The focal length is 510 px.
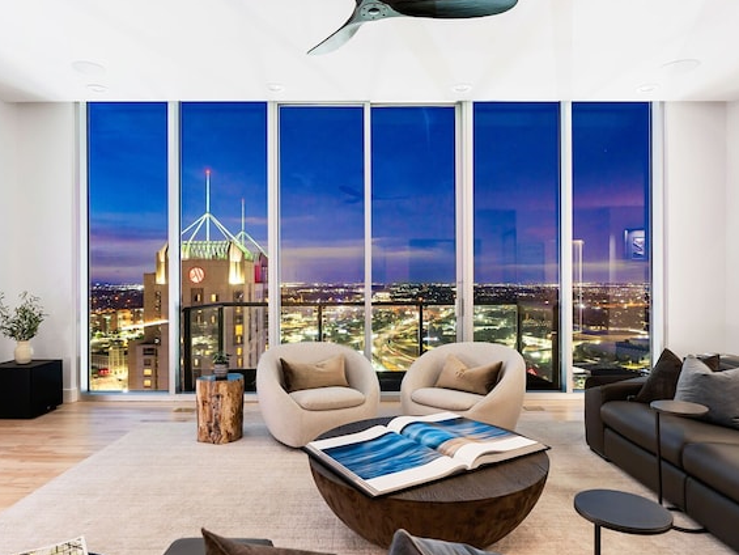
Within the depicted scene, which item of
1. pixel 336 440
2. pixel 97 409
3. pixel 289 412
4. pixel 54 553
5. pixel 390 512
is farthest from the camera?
pixel 97 409

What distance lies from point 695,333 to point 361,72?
4.18 m

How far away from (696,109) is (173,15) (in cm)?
496

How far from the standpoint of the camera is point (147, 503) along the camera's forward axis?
2.79 m

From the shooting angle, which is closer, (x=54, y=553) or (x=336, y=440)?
(x=54, y=553)

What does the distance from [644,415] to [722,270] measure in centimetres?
299

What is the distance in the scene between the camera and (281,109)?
544 centimetres

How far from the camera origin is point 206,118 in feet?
18.1

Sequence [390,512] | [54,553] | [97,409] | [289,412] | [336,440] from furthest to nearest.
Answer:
[97,409] → [289,412] → [336,440] → [390,512] → [54,553]

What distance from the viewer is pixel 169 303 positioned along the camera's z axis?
5.37 meters

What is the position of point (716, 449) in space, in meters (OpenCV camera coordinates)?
(1.69, 0.84, 2.45)

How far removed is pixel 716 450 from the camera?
2.44 metres

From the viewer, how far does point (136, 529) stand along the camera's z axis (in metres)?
2.49

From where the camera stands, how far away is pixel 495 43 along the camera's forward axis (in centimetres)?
387

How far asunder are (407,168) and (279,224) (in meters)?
1.51

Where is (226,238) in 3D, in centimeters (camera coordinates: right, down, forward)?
(-153, -41, 545)

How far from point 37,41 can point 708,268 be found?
6311 millimetres

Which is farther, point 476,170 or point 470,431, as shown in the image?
point 476,170

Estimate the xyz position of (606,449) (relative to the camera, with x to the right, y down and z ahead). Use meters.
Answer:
(1.60, 1.16, 3.40)

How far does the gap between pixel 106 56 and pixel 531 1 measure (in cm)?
324

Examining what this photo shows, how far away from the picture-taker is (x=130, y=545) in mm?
2345

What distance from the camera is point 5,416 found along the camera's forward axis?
458cm
